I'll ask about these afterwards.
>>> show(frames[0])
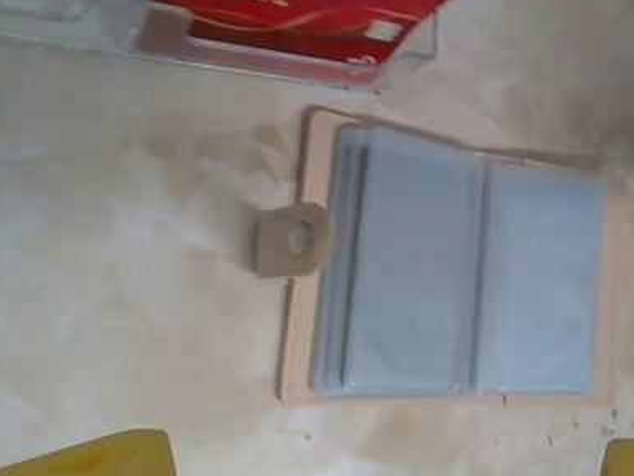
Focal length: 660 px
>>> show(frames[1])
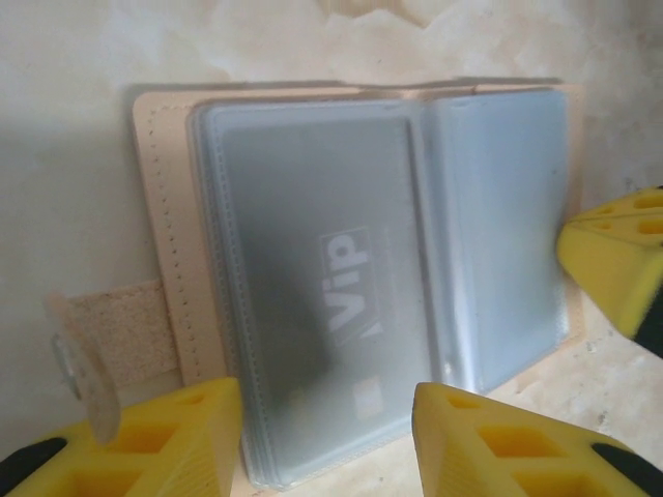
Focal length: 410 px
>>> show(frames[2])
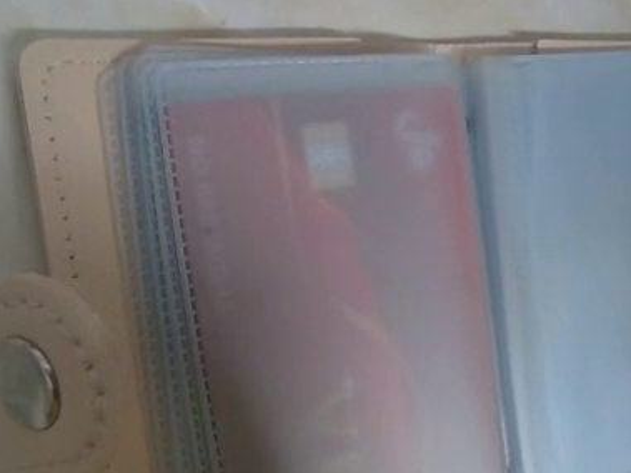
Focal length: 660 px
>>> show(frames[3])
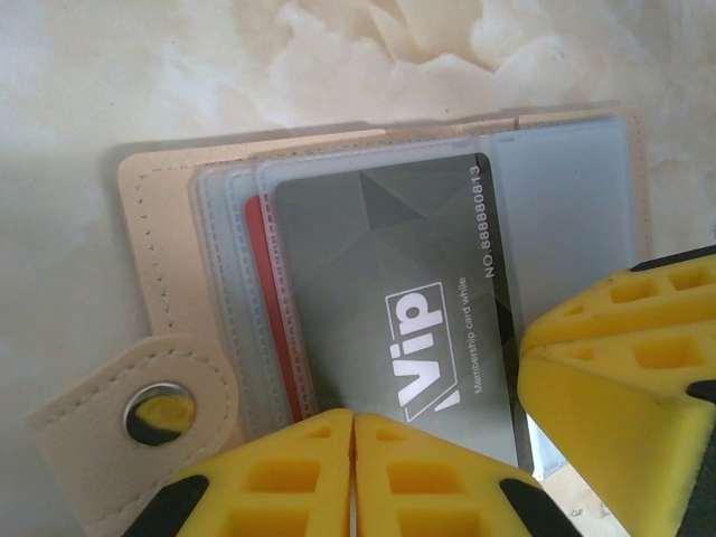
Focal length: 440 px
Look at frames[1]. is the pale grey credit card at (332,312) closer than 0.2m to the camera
Yes
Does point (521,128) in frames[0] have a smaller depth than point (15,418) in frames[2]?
No
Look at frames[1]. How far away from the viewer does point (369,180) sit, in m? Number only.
0.109
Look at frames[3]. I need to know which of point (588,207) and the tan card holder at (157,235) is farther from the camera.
point (588,207)
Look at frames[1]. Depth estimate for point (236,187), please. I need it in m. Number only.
0.094
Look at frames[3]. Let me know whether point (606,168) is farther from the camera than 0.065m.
Yes
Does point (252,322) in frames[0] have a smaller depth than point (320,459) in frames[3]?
No
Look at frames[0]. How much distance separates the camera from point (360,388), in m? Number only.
0.232
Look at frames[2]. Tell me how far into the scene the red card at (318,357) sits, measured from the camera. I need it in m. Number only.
0.111
